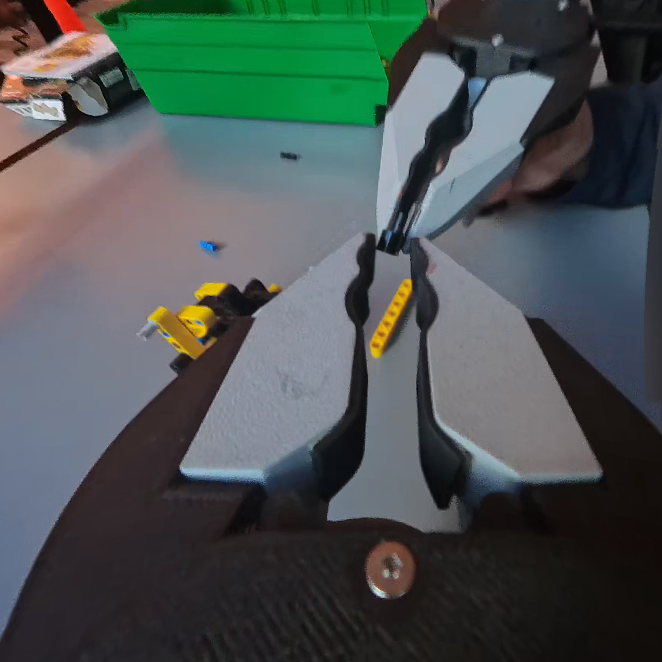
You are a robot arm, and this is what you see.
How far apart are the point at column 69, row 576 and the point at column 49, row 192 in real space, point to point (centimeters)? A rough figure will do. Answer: approximately 43 cm
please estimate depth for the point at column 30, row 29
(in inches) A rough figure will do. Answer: approximately 131 in
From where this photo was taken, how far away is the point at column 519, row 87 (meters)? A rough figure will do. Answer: approximately 0.16 m
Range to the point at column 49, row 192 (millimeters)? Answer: approximately 406 mm
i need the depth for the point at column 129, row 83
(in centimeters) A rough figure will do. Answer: approximately 51 cm
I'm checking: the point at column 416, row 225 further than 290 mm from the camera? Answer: no
